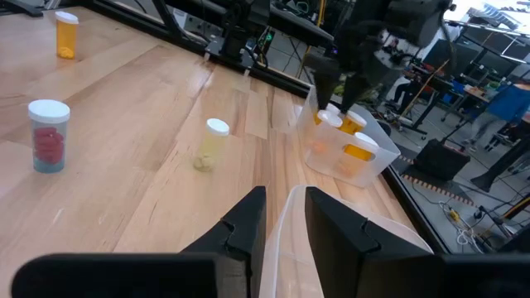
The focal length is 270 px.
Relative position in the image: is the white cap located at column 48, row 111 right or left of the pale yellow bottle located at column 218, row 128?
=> left
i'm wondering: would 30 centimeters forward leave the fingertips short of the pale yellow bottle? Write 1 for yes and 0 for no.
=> 0
